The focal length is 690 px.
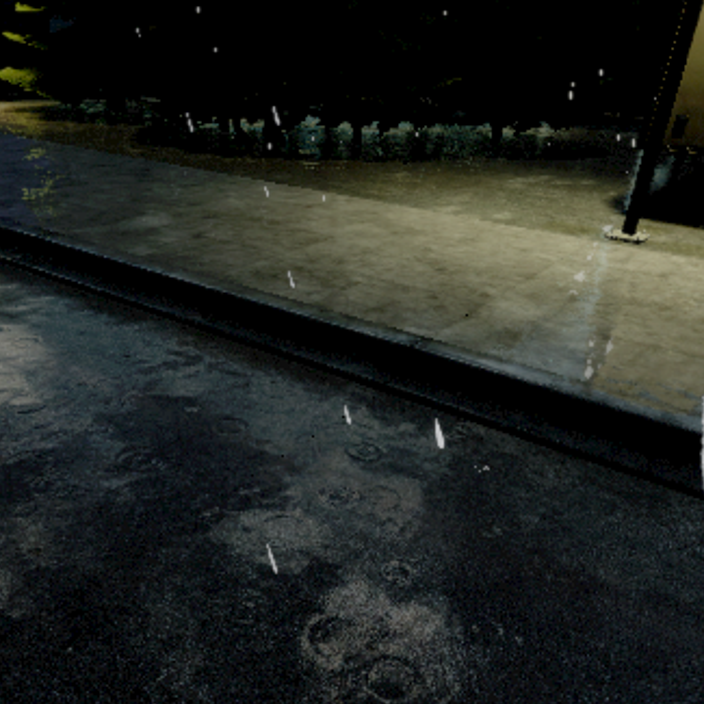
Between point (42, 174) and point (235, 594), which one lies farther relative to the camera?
point (42, 174)

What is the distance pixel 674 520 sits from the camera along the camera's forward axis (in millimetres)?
4570

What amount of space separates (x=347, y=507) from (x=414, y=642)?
118 cm

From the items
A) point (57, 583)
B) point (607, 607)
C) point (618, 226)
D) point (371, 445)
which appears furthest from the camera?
point (618, 226)

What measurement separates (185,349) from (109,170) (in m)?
8.24

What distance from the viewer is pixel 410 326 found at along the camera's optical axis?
680 cm

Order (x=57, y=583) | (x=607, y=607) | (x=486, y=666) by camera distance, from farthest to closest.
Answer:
(x=607, y=607) → (x=57, y=583) → (x=486, y=666)

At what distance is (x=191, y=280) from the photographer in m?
7.55

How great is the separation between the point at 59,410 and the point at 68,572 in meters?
2.00

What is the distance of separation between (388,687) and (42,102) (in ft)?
89.8

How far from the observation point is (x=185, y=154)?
16648 millimetres

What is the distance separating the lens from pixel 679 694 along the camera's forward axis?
10.5ft

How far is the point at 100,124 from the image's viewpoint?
20.9 m

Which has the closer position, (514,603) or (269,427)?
(514,603)

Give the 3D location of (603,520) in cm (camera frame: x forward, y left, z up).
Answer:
(450, -160, -112)

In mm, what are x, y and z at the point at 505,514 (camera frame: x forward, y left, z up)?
(4467, -982, -1074)

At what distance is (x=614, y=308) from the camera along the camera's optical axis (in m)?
7.71

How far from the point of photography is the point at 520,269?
349 inches

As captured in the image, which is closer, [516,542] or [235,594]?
[235,594]

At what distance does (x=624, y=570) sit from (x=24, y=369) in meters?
4.95

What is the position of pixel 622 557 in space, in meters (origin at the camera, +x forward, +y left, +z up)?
(4.15, -1.61, -1.25)

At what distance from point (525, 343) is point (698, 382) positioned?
143 cm

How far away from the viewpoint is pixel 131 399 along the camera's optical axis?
5.52 metres
